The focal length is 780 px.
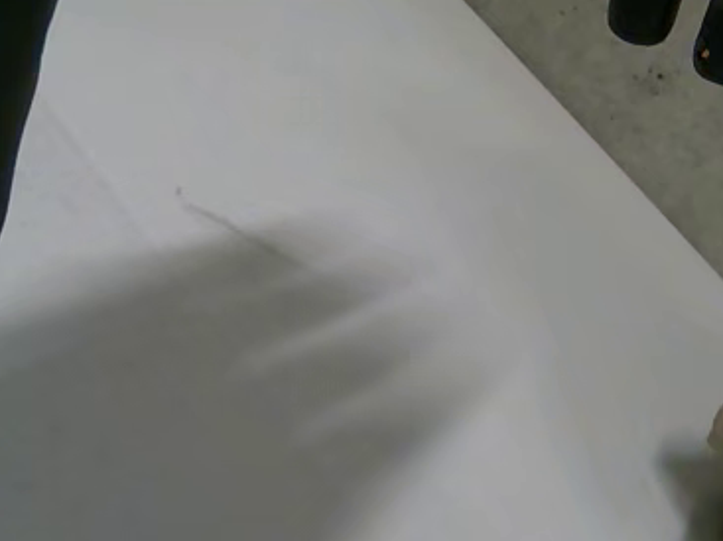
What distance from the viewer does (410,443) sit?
234 millimetres

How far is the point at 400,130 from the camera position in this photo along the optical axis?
0.391 metres

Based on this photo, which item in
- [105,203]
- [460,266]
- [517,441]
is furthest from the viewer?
[460,266]

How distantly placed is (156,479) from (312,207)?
0.136 metres

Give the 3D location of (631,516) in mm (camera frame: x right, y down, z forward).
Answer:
(100, 92, 284)

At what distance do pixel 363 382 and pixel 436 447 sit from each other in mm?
31

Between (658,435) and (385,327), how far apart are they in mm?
159

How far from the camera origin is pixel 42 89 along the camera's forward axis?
236 mm

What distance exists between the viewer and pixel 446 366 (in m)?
0.273

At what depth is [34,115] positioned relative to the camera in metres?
0.226

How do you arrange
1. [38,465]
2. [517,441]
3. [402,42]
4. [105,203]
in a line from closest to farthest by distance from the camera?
1. [38,465]
2. [105,203]
3. [517,441]
4. [402,42]

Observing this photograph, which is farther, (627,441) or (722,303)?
(722,303)

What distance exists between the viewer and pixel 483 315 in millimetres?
316

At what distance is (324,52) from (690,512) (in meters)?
0.274

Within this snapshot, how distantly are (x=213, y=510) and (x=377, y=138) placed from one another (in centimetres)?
22.4

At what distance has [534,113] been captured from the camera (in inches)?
23.48

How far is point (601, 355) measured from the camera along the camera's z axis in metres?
0.364

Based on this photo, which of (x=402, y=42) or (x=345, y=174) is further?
(x=402, y=42)

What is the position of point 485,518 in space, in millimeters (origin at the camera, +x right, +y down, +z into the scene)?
(38, 75, 234)

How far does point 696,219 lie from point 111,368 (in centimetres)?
58.8

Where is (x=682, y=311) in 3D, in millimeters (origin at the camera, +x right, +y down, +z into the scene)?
(210, 27, 497)

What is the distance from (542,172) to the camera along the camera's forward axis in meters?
0.501
